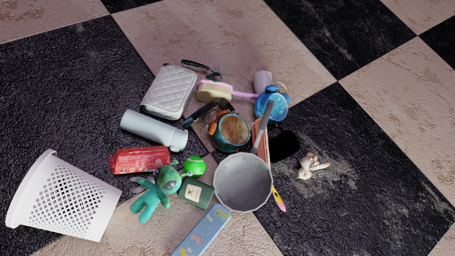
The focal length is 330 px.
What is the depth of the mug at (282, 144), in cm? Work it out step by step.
Opposite edges: (278, 126), (278, 161)
Actual size: about 11.5 cm
Apparent size = 161 - 126 = 35 px
Depth = focal length * actual size / apparent size = 330 * 11.5 / 35 = 108.4 cm
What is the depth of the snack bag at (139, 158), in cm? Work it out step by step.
Opposite edges: (109, 162), (169, 157)
Actual size: about 17.5 cm
Apparent size = sqrt((169 - 109)^2 + (162 - 157)^2) = 60 px
Depth = focal length * actual size / apparent size = 330 * 17.5 / 60 = 96.2 cm
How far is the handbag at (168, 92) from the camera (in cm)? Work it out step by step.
Opposite edges: (181, 67), (157, 116)
Actual size: about 18.3 cm
Apparent size = sqrt((181 - 157)^2 + (116 - 67)^2) = 55 px
Depth = focal length * actual size / apparent size = 330 * 18.3 / 55 = 109.8 cm
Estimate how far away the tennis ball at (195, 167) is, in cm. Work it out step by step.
Opposite edges: (183, 166), (205, 166)
Actual size: about 6.7 cm
Apparent size = 205 - 183 = 22 px
Depth = focal length * actual size / apparent size = 330 * 6.7 / 22 = 100.5 cm
